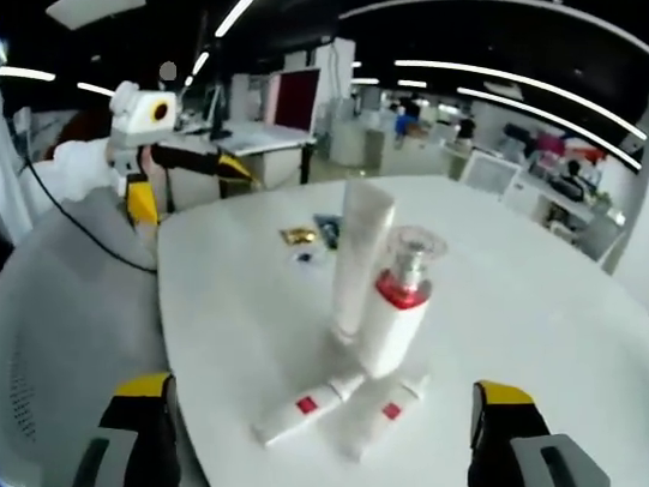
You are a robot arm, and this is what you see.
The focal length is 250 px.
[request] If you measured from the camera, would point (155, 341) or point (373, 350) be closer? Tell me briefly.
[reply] point (373, 350)
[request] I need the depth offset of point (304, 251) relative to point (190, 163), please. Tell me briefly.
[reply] Point (304, 251) is farther by 17.1 centimetres.
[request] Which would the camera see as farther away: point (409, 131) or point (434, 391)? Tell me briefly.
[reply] Point (409, 131) is the more distant one.
